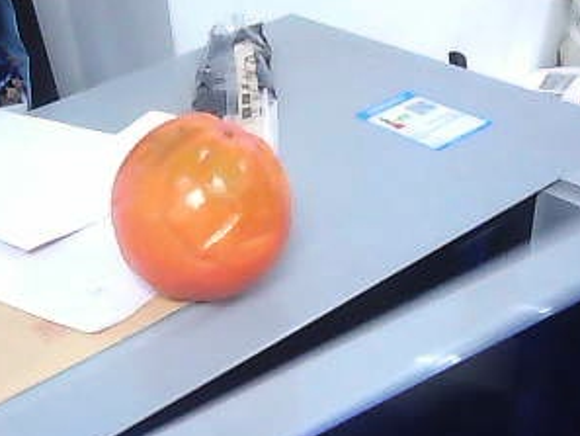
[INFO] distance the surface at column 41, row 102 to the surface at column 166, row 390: 46.4 cm.
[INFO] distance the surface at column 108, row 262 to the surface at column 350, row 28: 56.7 cm.
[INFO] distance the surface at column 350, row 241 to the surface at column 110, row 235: 11.6 cm.
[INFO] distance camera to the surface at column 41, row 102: 74.2 cm.
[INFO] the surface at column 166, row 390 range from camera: 33.9 cm.
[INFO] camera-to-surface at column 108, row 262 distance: 40.9 cm.
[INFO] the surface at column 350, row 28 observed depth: 91.6 cm.
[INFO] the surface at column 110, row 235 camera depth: 42.8 cm.
